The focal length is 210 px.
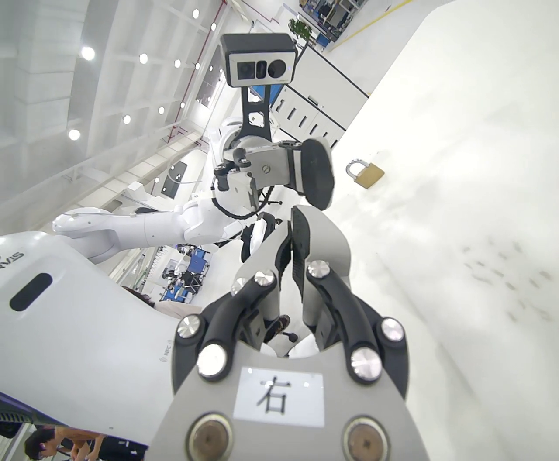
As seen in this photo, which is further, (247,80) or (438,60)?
(438,60)

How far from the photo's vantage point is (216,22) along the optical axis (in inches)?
205.70

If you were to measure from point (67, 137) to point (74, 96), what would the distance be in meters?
0.70

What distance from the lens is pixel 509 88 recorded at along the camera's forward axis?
0.23 m

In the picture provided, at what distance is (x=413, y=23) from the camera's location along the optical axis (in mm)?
2103

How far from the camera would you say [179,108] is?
589.8 cm

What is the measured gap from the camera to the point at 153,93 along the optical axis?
4706mm

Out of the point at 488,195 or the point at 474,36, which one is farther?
the point at 474,36

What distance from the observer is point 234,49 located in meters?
0.17

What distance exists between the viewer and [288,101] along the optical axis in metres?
2.02

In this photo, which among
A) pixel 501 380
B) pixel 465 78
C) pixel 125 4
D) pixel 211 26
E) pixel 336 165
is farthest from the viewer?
pixel 211 26

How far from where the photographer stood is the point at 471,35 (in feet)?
1.02

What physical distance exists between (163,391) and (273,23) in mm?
7321

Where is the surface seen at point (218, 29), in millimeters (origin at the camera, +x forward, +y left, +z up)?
(5295, 1886, 5115)

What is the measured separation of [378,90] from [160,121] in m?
6.40

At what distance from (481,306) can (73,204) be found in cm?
609.0

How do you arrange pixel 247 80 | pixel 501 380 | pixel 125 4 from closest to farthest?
1. pixel 501 380
2. pixel 247 80
3. pixel 125 4

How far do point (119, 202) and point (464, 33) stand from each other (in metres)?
6.24

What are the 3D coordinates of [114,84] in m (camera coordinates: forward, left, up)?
(3.561, 3.240, 2.503)

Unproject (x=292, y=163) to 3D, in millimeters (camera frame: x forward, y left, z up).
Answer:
(217, -6, 59)

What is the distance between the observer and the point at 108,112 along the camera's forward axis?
3.79 m

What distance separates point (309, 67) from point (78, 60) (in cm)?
356.4

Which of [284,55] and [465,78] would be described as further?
[465,78]
